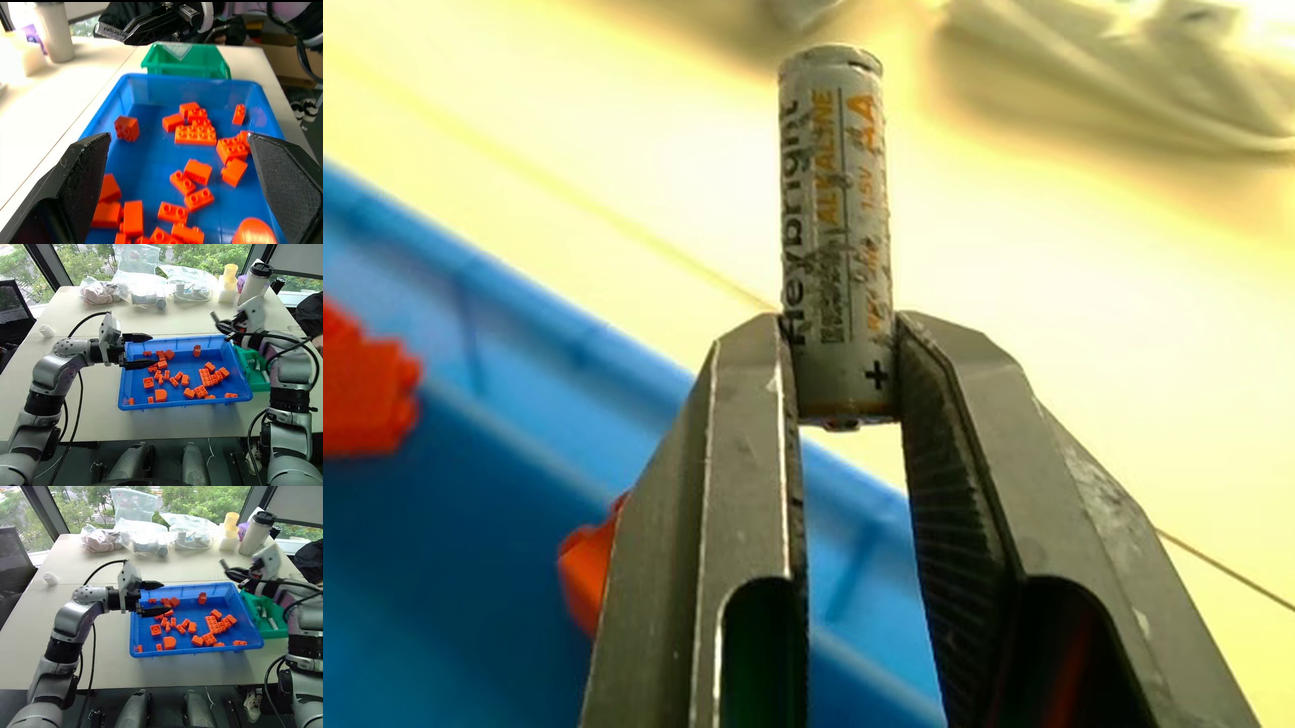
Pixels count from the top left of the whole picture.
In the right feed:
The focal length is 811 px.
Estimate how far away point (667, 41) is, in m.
0.382
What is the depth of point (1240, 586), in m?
0.220
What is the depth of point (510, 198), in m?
0.300
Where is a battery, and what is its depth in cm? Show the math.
Pixel: (834, 228)
Opposite edges: (783, 236), (890, 234)
Size in the image = √((890 - 783)² + (236 - 234)²) = 107 px
Physical size ≈ 1.3 cm
Depth = focal length · physical size / size in the image = 811 · 1.3 / 107 = 9.9 cm
